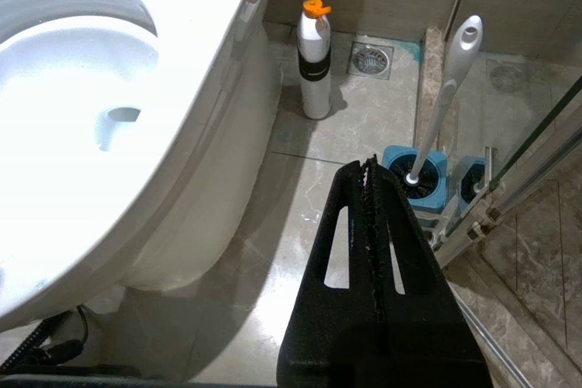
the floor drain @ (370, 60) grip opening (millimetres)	98
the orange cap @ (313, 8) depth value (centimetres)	59
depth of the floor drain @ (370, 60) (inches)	35
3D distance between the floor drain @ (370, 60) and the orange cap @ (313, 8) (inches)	13
